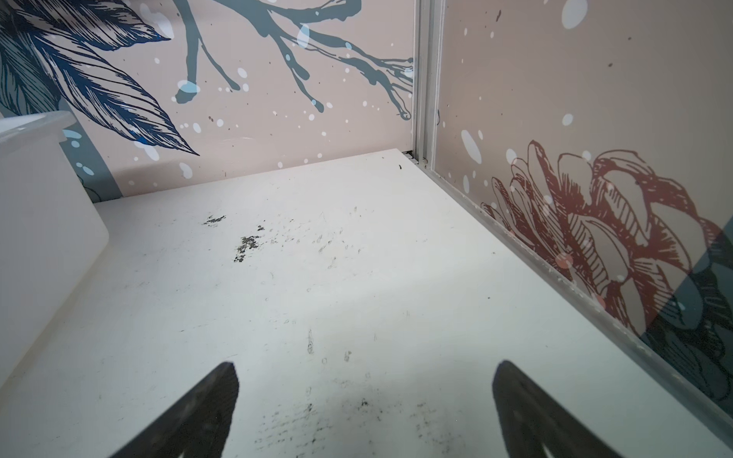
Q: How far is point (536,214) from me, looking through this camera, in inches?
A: Estimated at 12.6 in.
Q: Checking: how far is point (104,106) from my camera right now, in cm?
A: The depth is 40.0 cm.
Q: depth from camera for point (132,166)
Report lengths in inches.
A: Depth: 17.6 in.
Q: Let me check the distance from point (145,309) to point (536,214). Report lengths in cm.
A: 43.3 cm or so.
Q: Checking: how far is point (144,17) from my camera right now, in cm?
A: I'd say 36.5 cm.
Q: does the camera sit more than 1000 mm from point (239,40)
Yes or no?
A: no
